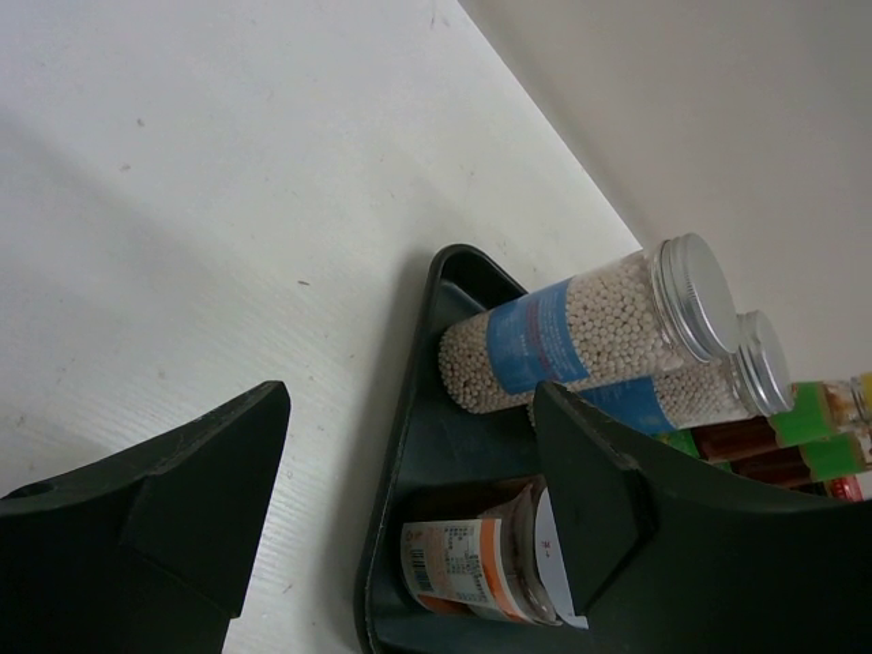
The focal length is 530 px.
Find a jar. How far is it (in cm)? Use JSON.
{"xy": [631, 319], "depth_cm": 23.5}
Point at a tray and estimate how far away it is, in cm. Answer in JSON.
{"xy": [440, 446], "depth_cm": 30.0}
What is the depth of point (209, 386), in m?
0.215
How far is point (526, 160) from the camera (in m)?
0.478
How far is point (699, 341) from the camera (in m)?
0.225
